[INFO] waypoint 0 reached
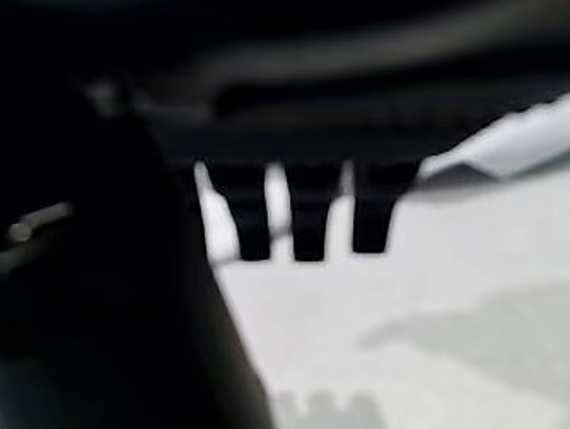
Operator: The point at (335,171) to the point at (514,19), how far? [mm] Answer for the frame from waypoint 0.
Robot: 44 mm
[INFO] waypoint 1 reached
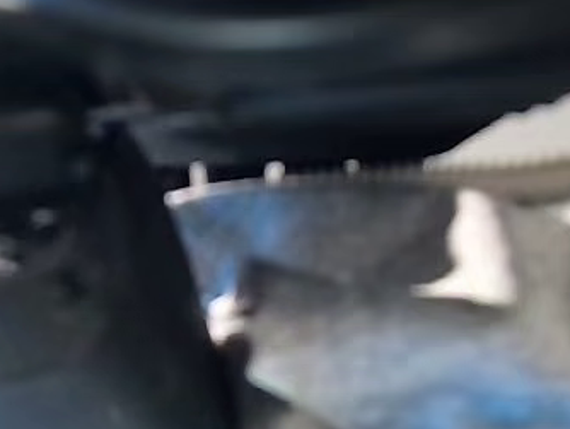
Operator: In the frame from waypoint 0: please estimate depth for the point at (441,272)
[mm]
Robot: 315 mm
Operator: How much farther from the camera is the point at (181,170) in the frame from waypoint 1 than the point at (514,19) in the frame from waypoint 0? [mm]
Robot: 34 mm
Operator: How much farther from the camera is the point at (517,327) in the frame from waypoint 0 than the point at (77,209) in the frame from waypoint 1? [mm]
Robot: 207 mm
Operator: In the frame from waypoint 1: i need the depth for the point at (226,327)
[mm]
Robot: 91 mm
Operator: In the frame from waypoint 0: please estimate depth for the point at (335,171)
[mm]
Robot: 101 mm
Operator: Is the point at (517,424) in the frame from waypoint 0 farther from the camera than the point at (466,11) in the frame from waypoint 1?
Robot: yes
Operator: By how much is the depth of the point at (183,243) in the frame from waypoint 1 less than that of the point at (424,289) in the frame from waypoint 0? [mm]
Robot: 226 mm
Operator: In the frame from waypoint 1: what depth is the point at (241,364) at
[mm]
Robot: 90 mm
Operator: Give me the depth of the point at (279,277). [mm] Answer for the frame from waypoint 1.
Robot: 92 mm
